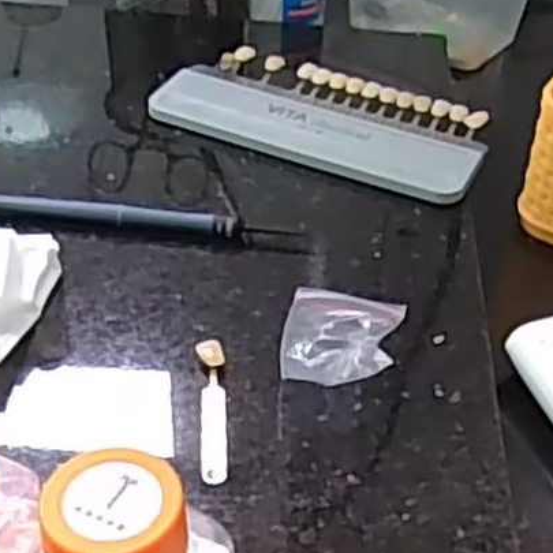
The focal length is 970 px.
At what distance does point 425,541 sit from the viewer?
10.84 inches

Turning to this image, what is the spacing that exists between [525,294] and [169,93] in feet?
0.612

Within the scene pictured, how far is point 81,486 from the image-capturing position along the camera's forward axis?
20.0 cm

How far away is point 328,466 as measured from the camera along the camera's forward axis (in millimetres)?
296

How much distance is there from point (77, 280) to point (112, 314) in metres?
0.023

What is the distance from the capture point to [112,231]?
38.3cm

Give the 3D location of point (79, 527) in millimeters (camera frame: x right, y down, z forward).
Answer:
(-39, 50, 193)

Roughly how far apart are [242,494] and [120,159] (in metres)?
0.342

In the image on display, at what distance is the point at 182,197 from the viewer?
0.591m

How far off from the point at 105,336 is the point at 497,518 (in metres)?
0.144

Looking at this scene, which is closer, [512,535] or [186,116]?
[512,535]

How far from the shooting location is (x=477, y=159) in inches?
16.50

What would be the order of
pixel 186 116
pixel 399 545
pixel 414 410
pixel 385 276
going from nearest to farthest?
pixel 399 545
pixel 414 410
pixel 385 276
pixel 186 116

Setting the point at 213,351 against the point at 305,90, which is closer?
the point at 213,351

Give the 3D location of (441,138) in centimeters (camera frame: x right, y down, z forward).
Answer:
(7.4, -6.2, 43.5)

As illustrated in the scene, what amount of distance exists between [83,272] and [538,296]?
20.4 centimetres

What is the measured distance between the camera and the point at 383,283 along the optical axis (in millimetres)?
362

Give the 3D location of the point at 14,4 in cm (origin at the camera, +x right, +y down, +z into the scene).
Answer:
(-14.5, -15.0, 55.6)

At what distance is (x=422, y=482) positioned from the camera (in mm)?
292

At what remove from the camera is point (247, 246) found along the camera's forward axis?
377 mm

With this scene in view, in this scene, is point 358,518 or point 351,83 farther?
point 351,83

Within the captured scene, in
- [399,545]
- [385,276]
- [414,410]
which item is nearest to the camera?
[399,545]

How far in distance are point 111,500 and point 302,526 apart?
0.306ft
